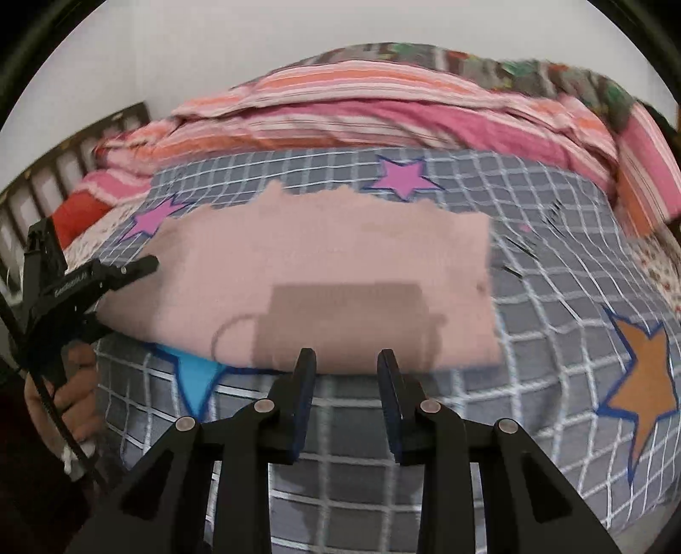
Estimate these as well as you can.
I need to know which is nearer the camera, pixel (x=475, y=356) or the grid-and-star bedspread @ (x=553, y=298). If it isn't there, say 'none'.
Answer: pixel (x=475, y=356)
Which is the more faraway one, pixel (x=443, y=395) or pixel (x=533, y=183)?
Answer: pixel (x=533, y=183)
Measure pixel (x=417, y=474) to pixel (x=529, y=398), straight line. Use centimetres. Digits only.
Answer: 9.0
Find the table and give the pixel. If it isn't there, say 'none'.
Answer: none
